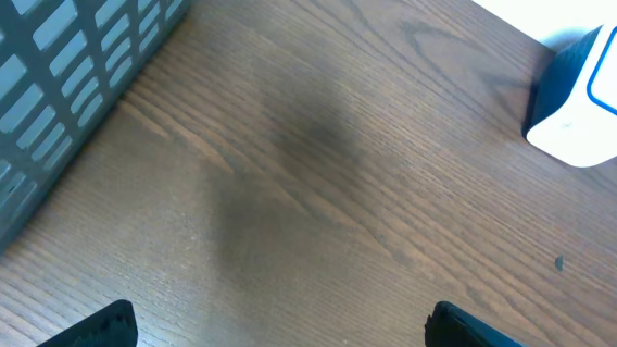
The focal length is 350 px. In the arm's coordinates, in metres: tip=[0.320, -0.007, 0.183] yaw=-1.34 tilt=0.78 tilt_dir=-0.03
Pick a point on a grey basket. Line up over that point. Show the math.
Grey basket: pixel (36, 60)
Spot straight below the gripper: (214, 308)
Offset right in the image ≈ -0.097 m
Offset up in the image ≈ 0.107 m
Image right, in the arm's axes = (cos(yaw), sin(yaw)) = (cos(-1.34), sin(-1.34)) = (0.229, -0.973)
Image up, in the arm's axes = (-sin(yaw), cos(yaw)) = (0.973, 0.229)
Move = offset right · image right + offset up · image up = -0.097 · (0.229, -0.973) + 0.107 · (0.973, 0.229) = (0.082, 0.119) m
New position = tip + move = (0.320, -0.007) + (0.082, 0.119) = (0.402, 0.112) m
Distance to move = √(0.082² + 0.119²) = 0.145 m
Lined up before moving (within 0.02 m)? 0.145 ≥ 0.02, so no
